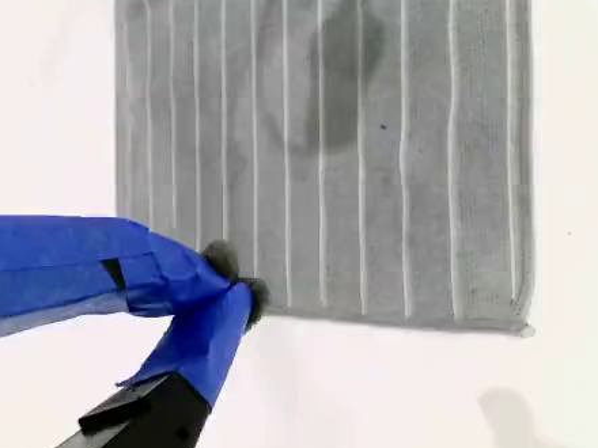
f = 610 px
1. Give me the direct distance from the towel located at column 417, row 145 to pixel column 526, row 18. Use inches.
My estimate is 2.7 in.
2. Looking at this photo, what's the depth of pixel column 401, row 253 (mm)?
Its depth is about 285 mm.
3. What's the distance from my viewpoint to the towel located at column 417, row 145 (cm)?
Approximately 28.4 cm.
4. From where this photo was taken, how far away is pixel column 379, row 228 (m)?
0.293 m from the camera.
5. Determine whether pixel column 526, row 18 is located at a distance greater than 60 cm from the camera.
No
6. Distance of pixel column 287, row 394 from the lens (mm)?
327 mm.
